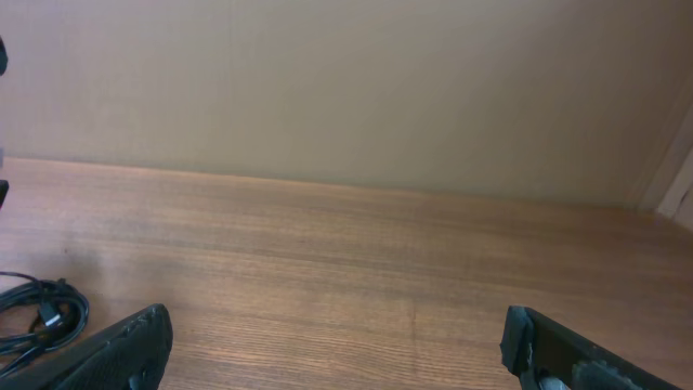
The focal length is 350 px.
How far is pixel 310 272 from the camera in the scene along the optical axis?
406 mm

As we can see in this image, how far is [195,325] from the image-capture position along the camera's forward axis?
1.067 feet

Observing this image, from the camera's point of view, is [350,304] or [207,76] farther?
[207,76]

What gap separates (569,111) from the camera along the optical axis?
57.4 centimetres

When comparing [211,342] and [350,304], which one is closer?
[211,342]

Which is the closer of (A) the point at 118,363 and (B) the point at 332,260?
(A) the point at 118,363

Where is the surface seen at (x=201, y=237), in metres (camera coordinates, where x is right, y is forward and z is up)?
(-0.184, 0.457, -0.057)

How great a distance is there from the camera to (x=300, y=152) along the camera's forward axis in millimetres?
633

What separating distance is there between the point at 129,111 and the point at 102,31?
5.05 inches

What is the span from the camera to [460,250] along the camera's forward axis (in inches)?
18.32

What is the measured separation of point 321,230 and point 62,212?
364mm

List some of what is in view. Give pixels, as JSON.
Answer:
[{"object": "cables", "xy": [42, 316]}]

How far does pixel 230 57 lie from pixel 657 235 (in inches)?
28.71

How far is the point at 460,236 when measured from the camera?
50.0cm

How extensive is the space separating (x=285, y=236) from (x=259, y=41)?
0.317m

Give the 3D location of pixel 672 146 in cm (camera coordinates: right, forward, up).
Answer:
(55.6, 58.6, 8.0)

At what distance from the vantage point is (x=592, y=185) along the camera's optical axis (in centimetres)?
62.5

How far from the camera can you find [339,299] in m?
0.370
